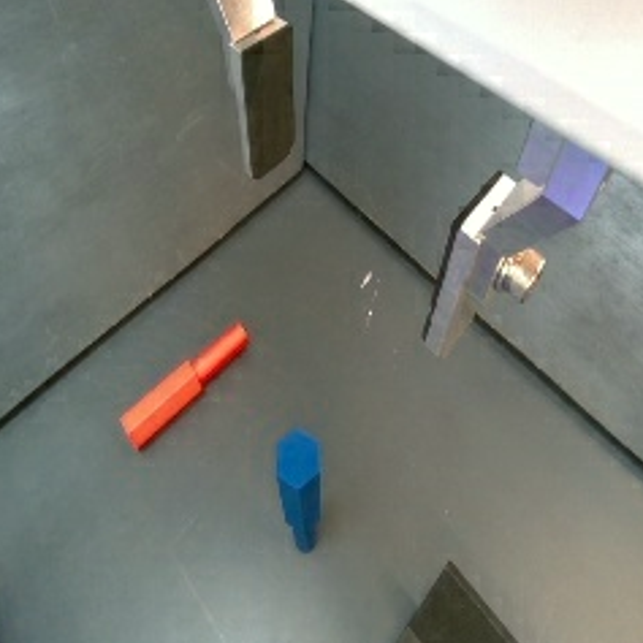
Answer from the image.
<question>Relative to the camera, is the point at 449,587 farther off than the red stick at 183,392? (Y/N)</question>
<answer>N</answer>
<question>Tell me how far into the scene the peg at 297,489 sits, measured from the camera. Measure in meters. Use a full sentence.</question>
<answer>In this image, the depth of the peg at 297,489 is roughly 0.192 meters.</answer>
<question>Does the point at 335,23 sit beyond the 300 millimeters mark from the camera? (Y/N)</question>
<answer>Y</answer>
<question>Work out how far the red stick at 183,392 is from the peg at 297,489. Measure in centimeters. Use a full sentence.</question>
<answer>The estimated distance from the peg at 297,489 to the red stick at 183,392 is 14.8 centimeters.</answer>
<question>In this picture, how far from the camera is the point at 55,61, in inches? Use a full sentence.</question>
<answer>The point at 55,61 is at a depth of 12.4 inches.</answer>
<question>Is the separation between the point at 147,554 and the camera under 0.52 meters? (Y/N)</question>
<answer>Y</answer>
